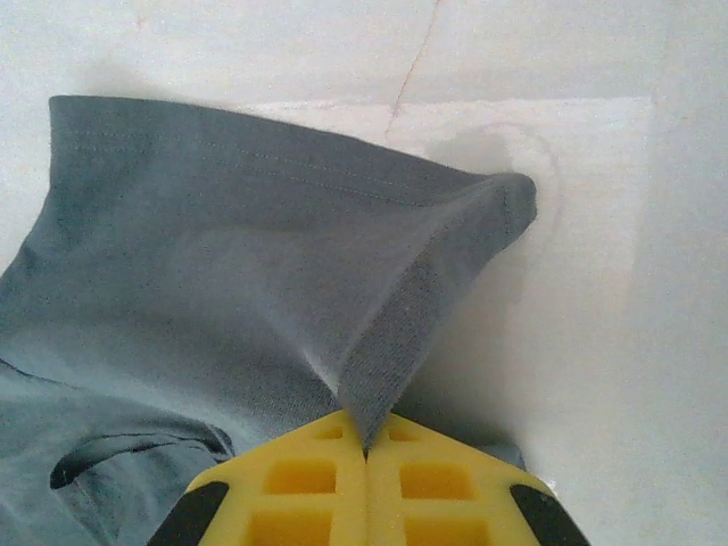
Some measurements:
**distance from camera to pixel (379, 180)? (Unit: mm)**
171 millimeters.

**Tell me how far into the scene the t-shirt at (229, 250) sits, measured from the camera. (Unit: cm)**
18.4 centimeters.

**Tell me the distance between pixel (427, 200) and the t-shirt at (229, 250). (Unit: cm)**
8.2 centimeters.

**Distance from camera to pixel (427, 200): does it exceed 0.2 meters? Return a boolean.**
False

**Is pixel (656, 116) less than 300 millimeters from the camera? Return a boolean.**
True

